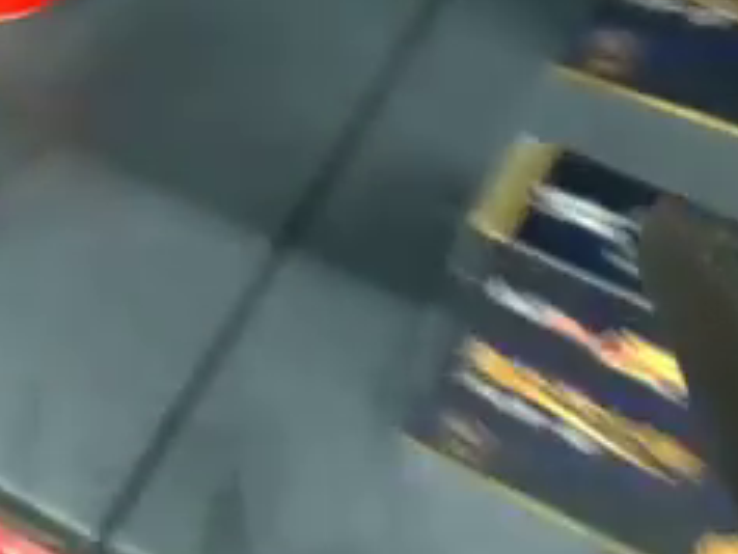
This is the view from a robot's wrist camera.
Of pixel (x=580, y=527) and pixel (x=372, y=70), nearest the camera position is pixel (x=580, y=527).
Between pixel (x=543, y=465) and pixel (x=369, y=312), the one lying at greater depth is pixel (x=369, y=312).
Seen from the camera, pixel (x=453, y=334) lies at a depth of 10.9 in.
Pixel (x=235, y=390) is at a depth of 13.1 in.
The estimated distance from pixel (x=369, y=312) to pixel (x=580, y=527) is 3.7 in.
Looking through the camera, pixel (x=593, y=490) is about 11.9 in away.
